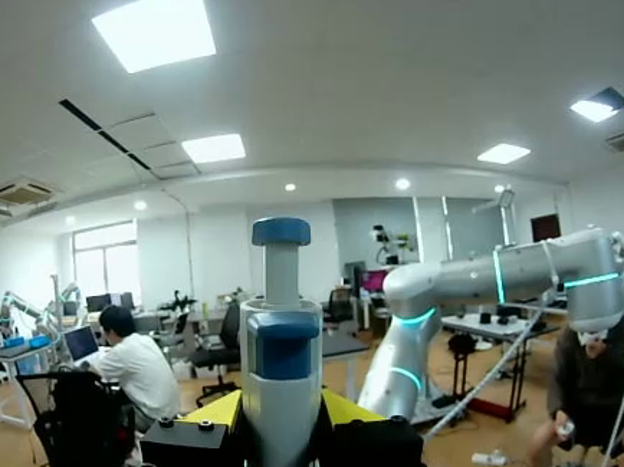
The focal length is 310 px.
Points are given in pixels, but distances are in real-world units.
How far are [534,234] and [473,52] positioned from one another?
5145mm

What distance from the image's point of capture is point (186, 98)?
2.06m

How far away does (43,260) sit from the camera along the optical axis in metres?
4.09

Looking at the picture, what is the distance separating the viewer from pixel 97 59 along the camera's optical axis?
50.85 inches

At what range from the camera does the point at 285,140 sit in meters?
3.19

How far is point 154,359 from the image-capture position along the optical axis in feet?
5.27

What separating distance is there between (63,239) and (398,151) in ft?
20.83

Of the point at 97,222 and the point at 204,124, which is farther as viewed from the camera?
the point at 97,222

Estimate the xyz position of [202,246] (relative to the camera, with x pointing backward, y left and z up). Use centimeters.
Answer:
(-512.5, 192.2, -19.9)

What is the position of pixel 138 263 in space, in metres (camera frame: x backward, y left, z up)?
(-4.888, 3.126, -0.471)

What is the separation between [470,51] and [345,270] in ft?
14.37

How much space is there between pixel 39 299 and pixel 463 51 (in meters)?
6.70

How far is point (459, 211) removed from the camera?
6075mm

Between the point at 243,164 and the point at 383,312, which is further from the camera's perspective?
the point at 383,312

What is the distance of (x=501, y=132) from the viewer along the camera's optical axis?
297.3 centimetres

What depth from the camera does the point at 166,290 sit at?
16.037ft

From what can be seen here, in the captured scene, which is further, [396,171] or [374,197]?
[374,197]
